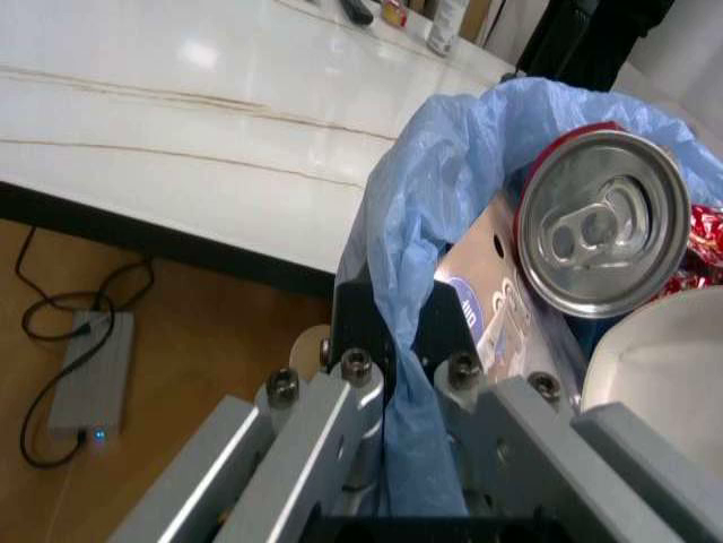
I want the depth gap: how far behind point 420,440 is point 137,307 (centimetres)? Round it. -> About 96 cm further away.
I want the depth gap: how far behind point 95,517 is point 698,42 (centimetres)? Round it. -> About 42 cm further away.
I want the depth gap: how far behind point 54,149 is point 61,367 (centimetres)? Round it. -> About 62 cm further away.
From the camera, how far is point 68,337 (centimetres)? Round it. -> Roughly 91 cm from the viewpoint.
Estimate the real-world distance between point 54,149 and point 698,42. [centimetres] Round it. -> Best guess: 172 cm.
